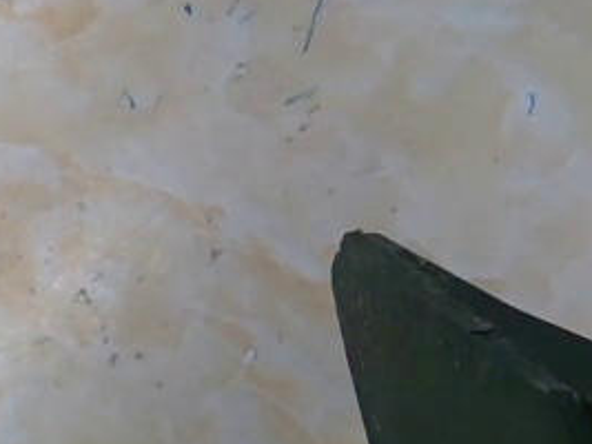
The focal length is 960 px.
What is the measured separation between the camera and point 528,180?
292 millimetres

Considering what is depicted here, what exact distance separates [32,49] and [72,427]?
117mm

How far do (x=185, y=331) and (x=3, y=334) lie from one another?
55 millimetres

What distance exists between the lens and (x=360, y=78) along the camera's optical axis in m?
0.29

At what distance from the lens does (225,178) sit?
0.29 meters

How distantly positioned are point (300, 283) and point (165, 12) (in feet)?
0.30

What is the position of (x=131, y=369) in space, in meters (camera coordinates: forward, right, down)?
(0.285, -0.049, 0.043)

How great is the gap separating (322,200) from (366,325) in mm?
151

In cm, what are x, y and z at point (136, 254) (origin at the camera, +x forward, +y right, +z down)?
(28.8, -4.8, 1.0)

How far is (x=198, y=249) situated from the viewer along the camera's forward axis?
0.29 meters

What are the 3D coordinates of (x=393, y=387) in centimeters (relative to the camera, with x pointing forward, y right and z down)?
(13.2, 1.2, 2.1)

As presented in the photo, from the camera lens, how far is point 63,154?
290mm

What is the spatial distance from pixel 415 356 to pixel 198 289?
169 millimetres

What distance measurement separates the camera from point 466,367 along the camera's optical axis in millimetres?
110

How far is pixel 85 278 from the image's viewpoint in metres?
0.29

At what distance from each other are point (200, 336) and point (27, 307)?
0.05 metres

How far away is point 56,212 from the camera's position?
11.37 inches

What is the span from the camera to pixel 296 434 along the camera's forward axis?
285 mm
